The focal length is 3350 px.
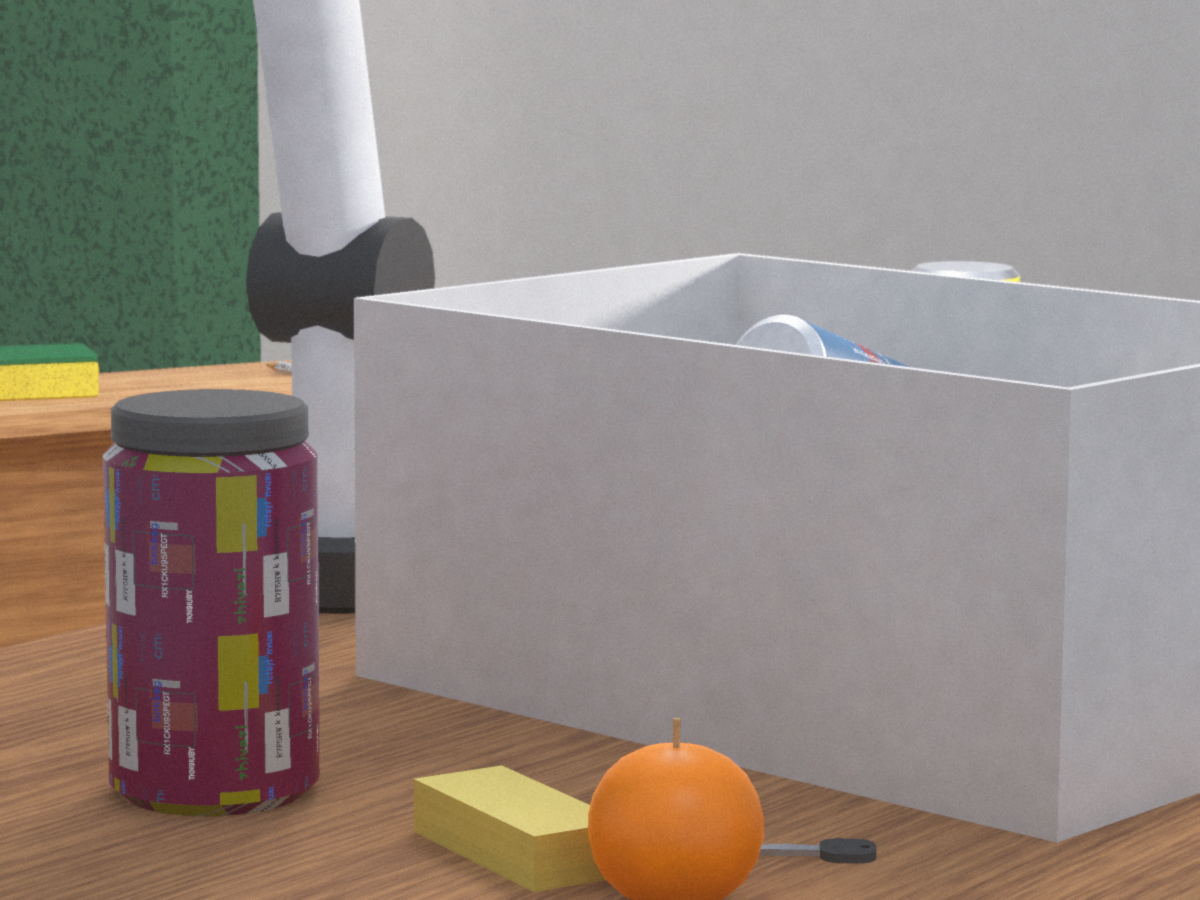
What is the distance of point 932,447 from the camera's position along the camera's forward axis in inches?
49.75

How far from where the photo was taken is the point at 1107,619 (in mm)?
1253

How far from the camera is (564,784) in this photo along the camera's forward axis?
52.02 inches

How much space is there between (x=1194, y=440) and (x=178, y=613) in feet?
1.284

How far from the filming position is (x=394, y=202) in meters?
4.160

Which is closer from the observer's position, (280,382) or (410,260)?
(410,260)

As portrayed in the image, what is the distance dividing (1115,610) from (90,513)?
165.6cm

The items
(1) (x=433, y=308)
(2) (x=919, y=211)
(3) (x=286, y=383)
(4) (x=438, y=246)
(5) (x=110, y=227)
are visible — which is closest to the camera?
(1) (x=433, y=308)

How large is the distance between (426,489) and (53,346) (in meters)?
1.293

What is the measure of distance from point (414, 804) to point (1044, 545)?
0.830 ft

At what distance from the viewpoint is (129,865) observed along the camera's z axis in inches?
47.58

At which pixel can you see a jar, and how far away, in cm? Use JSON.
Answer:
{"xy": [211, 601], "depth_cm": 125.3}

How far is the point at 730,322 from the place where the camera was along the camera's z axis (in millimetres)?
1655

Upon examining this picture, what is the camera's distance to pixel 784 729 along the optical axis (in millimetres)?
1331

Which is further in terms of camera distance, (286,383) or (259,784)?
(286,383)

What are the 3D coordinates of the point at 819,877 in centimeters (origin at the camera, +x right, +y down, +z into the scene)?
(7.9, 15.3, 120.0)

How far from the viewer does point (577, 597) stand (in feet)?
4.593

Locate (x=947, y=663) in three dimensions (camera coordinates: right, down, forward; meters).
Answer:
(0.132, 0.081, 1.271)
